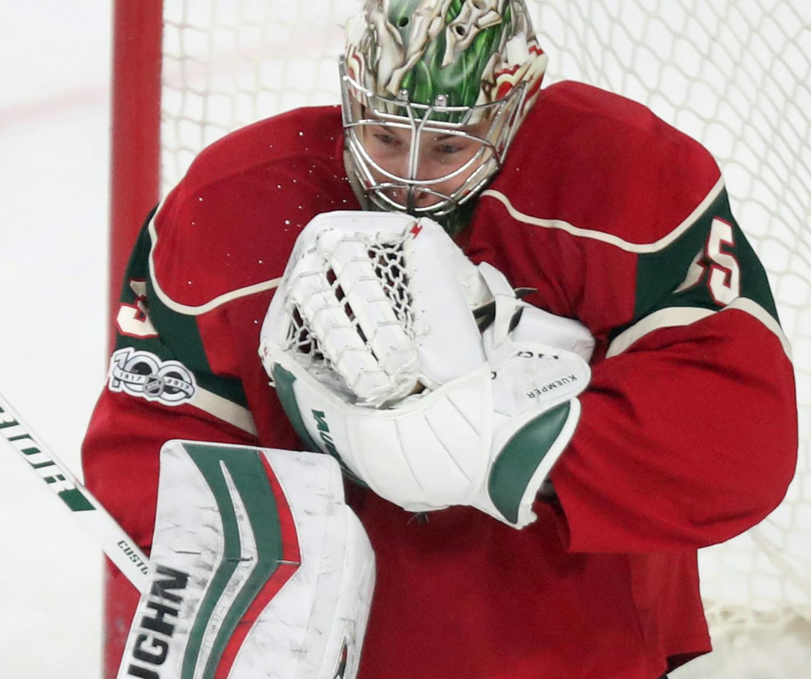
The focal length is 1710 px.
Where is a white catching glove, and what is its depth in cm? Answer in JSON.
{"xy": [427, 370], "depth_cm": 174.1}
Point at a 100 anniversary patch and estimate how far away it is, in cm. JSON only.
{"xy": [150, 376], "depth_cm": 198.2}
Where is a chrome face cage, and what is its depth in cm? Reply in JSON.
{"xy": [417, 125], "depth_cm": 190.3}
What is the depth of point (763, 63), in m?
2.538
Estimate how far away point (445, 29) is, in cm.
191.2
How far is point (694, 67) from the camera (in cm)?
255.3
